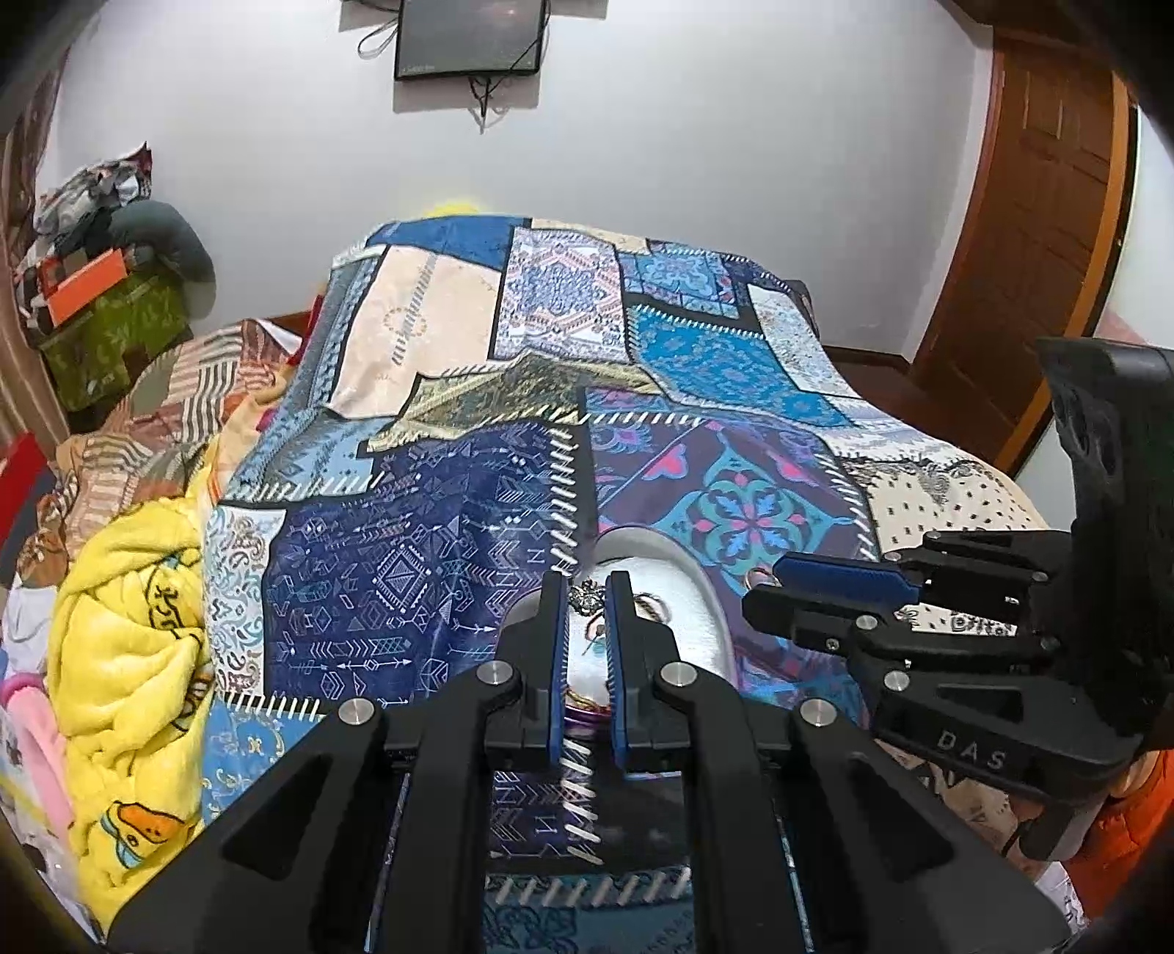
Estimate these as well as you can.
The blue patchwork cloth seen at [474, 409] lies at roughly 14.3in from the camera.
